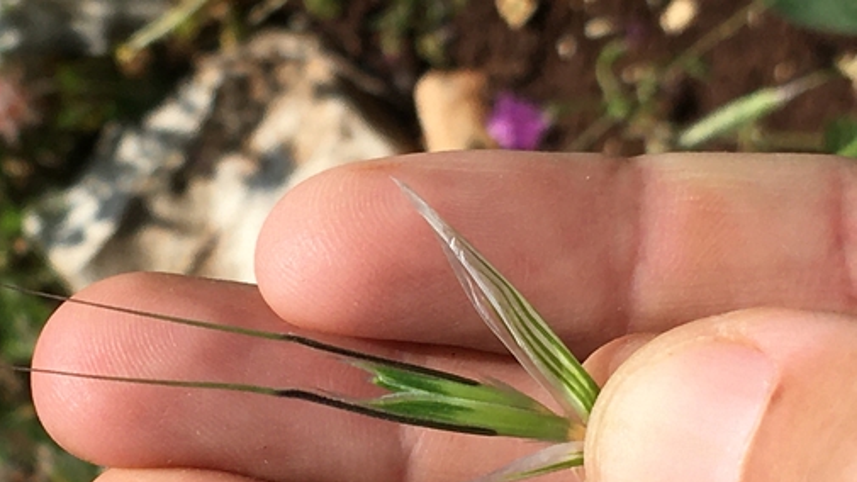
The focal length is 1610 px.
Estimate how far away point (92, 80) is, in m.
0.522
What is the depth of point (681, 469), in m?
0.279
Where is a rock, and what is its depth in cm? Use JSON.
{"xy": [212, 165], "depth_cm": 51.1}
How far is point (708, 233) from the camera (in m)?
0.352
